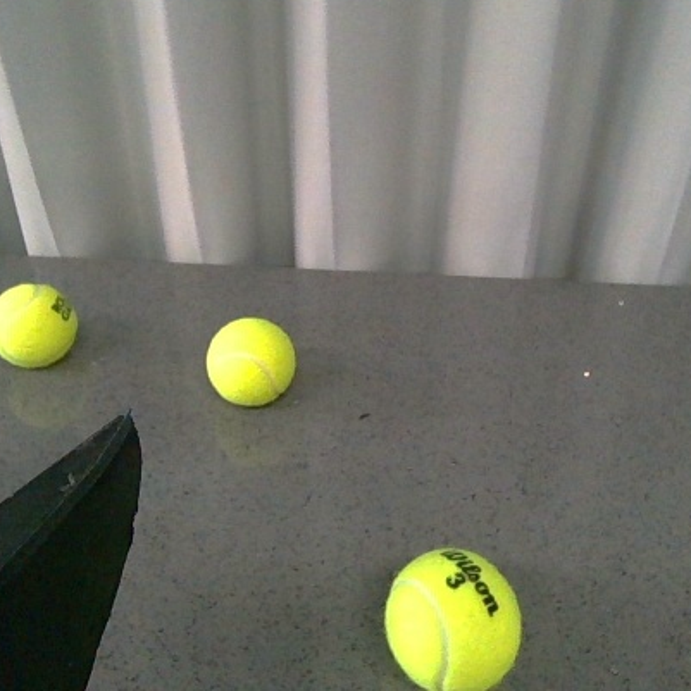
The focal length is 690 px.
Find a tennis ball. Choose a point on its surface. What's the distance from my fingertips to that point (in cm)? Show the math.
Where the fingertips would meet: pixel (412, 439), depth ≈ 10.0 cm
Tennis ball: pixel (452, 617), depth ≈ 31.8 cm
Ahead = object depth - fingertip depth = 31.8 - 10.0 = 21.8 cm
Right of the fingertips ≈ 3.6 cm
Down from the fingertips ≈ 13.2 cm
Straight-line distance = √(ahead² + right² + down²) = √(21.8² + 3.6² + 13.2²) = 25.7 cm
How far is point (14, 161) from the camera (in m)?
0.695
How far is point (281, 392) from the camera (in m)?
0.530
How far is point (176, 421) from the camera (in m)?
0.521
